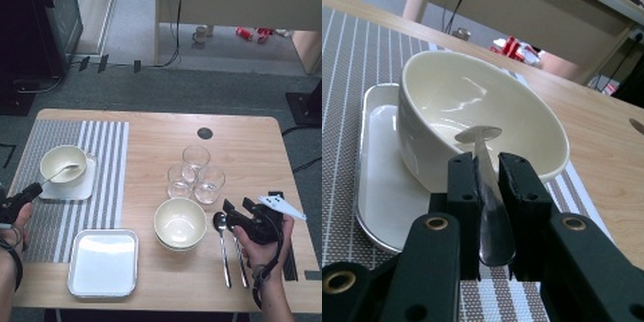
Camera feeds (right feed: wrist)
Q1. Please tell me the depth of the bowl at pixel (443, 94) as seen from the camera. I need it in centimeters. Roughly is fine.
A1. 23 centimetres

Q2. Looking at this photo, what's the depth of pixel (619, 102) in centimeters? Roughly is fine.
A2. 58 centimetres

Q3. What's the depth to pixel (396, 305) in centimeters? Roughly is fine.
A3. 5 centimetres

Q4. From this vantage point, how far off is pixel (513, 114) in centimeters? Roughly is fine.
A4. 24 centimetres

